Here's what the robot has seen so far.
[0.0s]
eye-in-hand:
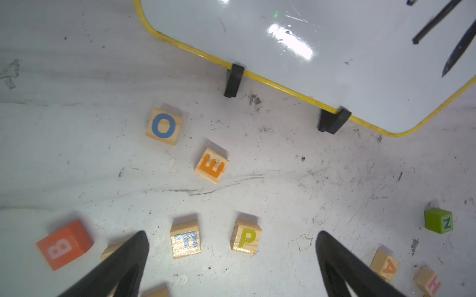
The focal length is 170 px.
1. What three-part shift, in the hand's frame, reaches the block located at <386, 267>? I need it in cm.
right by 22.8 cm, down by 17.6 cm, forward by 8.3 cm
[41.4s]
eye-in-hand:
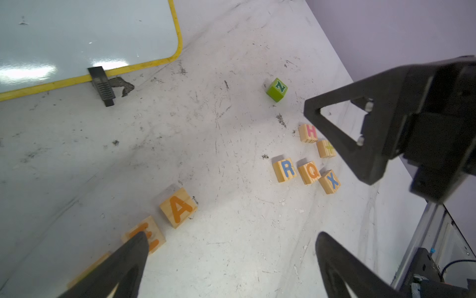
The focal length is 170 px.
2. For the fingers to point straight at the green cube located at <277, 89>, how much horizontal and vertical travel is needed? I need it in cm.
right by 8.0 cm, up by 3.8 cm
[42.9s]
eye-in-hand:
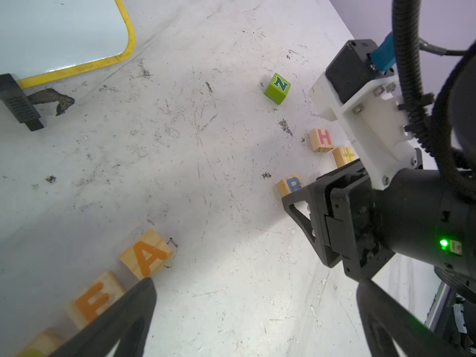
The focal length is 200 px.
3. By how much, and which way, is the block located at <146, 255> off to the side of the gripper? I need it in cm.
left by 9.3 cm
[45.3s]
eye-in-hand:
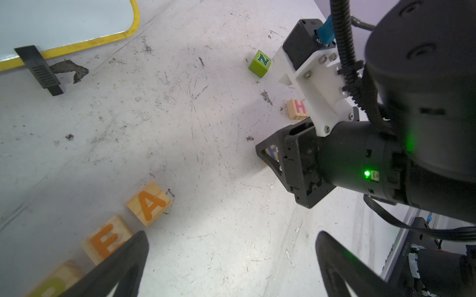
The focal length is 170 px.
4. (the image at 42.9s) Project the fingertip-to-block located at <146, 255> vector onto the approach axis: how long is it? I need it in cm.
5.8 cm
